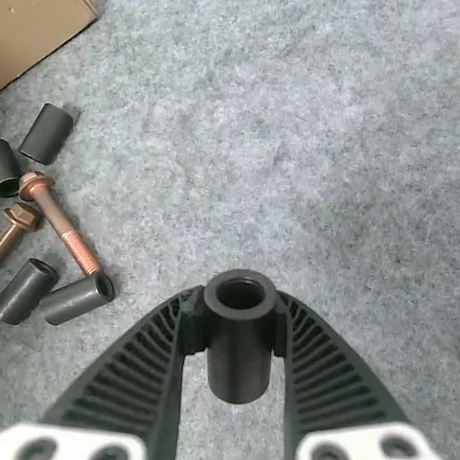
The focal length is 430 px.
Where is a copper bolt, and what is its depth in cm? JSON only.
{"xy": [34, 187], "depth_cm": 25.2}
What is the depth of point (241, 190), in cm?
23.7
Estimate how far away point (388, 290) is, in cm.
20.7
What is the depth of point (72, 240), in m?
0.242
